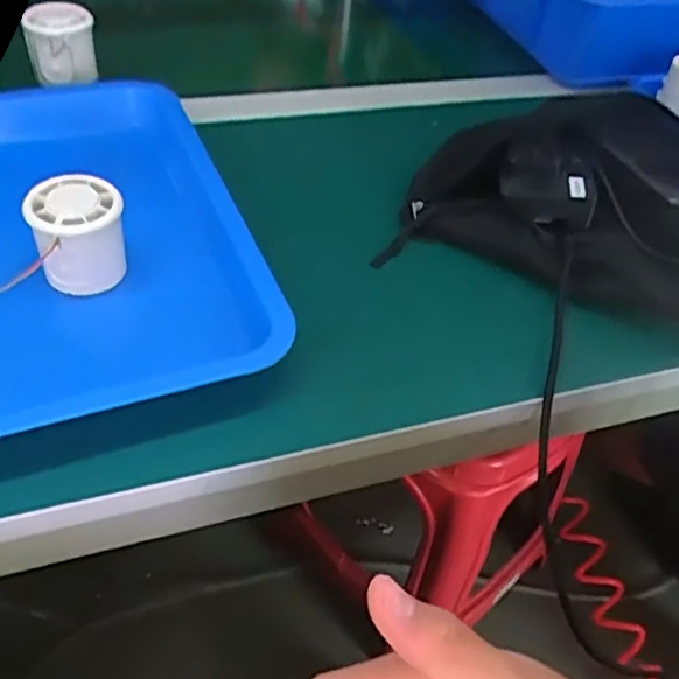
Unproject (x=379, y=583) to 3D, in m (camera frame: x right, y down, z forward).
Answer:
(0.014, 0.083, 0.242)

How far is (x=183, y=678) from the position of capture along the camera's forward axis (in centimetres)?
99.0

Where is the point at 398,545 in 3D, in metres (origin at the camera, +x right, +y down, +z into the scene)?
(0.097, 0.337, 1.163)

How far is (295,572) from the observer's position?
3.313ft

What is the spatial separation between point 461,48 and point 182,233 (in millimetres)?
691

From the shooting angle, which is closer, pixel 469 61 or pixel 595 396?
pixel 595 396

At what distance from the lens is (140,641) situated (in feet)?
3.240

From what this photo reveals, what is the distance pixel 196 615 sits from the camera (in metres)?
1.002

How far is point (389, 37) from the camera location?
1181 mm

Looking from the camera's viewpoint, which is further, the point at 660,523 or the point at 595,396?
the point at 660,523

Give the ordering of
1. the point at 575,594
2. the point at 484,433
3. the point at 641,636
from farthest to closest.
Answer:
1. the point at 575,594
2. the point at 641,636
3. the point at 484,433

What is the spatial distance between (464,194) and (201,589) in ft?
2.363

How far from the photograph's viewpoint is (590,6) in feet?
2.379

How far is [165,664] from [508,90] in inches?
33.99

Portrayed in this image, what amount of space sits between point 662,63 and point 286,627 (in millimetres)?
858

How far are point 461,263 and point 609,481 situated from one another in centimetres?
69.8

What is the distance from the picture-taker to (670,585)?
1125 millimetres

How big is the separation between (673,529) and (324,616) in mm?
562

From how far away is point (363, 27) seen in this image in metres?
1.223

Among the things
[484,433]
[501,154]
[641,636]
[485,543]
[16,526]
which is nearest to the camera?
[16,526]

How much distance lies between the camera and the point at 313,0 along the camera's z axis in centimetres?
125.1

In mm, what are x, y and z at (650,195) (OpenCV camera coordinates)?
(236, -110, 540)

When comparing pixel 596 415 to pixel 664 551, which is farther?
pixel 664 551
